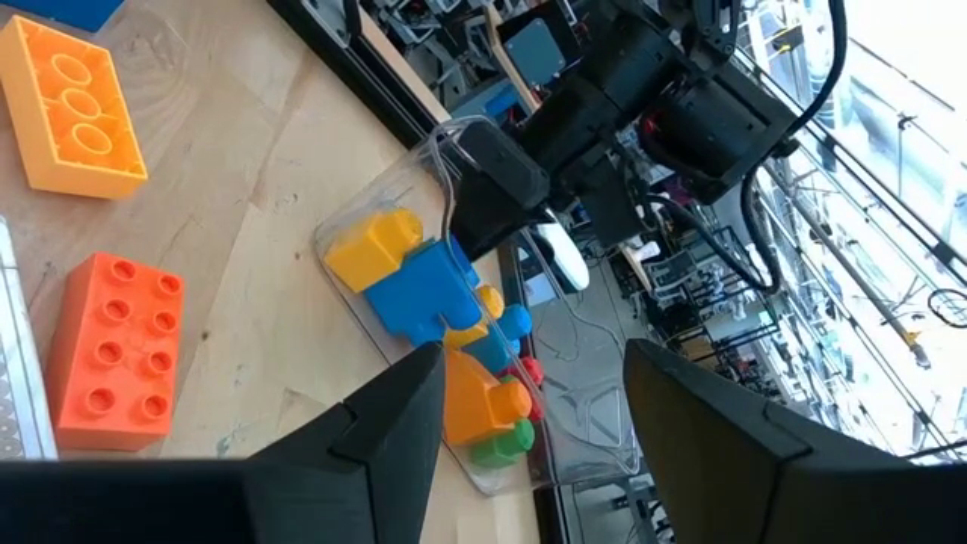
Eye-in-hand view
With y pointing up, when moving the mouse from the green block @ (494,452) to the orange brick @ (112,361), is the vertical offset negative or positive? Positive
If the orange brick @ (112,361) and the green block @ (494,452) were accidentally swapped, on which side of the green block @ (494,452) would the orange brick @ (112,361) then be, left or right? Right
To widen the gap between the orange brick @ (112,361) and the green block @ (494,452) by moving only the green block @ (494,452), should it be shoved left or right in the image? Right
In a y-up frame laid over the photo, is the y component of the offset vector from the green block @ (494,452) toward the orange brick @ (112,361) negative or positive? Positive
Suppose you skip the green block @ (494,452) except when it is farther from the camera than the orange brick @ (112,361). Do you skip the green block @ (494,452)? No
